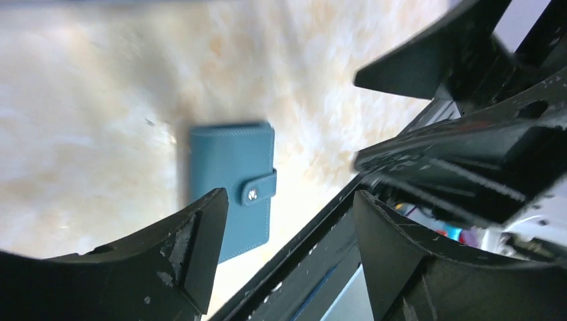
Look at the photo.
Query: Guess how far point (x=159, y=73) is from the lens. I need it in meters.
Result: Its depth is about 0.182m.
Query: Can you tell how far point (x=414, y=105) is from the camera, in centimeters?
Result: Roughly 50.0cm.
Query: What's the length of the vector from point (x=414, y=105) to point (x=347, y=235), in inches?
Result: ~10.2in
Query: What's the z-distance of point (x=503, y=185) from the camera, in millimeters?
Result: Around 132mm.
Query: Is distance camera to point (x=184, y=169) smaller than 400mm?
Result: Yes
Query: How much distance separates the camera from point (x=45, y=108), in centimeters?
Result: That's 14.5cm.
